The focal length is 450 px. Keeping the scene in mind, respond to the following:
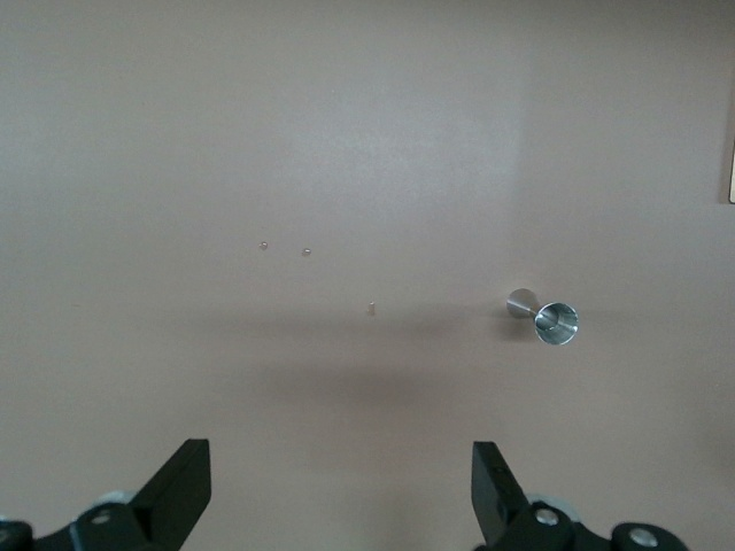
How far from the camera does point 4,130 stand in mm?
555

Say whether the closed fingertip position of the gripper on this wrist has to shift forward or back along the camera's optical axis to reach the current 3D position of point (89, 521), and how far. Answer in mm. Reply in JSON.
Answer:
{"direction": "back", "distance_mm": 62}

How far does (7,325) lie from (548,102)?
0.77 metres

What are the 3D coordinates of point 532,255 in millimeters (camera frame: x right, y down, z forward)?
(211, -33, 584)

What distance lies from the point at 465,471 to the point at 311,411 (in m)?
0.23

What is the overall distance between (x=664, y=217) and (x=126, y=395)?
0.76 m

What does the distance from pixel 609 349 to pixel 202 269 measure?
0.56 metres

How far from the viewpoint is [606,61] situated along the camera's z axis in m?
0.55

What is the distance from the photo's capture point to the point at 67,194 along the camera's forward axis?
56.8 centimetres

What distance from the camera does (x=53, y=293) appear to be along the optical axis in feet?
1.93

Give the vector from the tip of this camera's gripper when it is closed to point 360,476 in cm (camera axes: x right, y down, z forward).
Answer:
(-0.6, 21.6, 46.4)

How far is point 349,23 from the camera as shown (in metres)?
0.54

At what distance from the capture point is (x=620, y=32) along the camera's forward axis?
0.54 m

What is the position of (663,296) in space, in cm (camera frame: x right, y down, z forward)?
(39.2, 2.2, 59.4)

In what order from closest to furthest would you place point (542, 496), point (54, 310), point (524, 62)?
point (524, 62) → point (54, 310) → point (542, 496)

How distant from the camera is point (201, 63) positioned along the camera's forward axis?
1.789 ft

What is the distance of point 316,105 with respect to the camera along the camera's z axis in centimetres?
55.4

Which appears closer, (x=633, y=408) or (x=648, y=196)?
(x=648, y=196)

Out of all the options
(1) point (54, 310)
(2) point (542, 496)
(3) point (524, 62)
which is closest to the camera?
(3) point (524, 62)

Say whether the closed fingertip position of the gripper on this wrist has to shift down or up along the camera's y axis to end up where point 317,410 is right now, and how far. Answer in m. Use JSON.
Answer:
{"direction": "down", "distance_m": 0.117}

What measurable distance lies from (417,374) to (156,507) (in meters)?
0.51

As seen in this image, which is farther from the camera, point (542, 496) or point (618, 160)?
point (542, 496)

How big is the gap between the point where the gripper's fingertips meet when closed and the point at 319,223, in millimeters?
437

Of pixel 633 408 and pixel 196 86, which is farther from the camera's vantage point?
pixel 633 408

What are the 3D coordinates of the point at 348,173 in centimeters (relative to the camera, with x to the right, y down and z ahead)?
(-2.9, -13.6, 56.7)

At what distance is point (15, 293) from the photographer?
0.59 metres

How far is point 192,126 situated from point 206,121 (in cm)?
1.9
